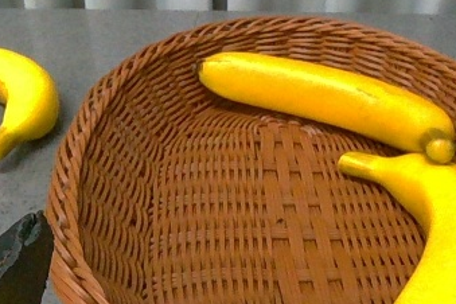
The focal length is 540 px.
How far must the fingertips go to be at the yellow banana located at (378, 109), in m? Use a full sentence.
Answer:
The yellow banana located at (378, 109) is located 0.27 meters from the end effector's fingertips.
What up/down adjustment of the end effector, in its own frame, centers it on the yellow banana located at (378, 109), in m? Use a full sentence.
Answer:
The up/down move of the end effector in its own frame that lines it up with the yellow banana located at (378, 109) is 0.11 meters down.
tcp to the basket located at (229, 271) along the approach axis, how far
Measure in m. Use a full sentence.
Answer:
In the gripper's forward direction, the gap from the tips to the basket located at (229, 271) measures 0.12 meters.
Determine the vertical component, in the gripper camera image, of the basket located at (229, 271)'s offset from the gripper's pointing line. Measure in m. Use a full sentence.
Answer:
In the end effector frame, the vertical misalignment between the approach axis and the basket located at (229, 271) is 0.14 meters down.
